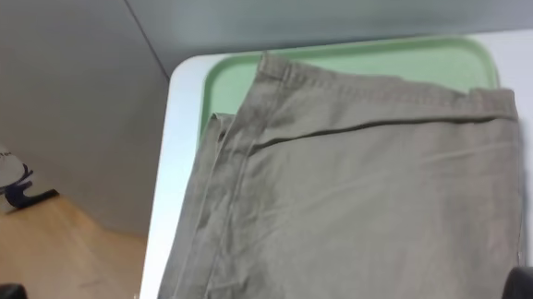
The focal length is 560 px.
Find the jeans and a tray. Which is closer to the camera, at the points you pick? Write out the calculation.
Jeans: pixel (348, 234), depth ~ 40.0 cm
Tray: pixel (385, 60), depth ~ 52.1 cm
Depths: 40.0 < 52.1
Answer: jeans
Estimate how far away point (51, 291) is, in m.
1.299
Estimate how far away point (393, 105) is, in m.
0.433
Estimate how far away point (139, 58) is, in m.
0.584
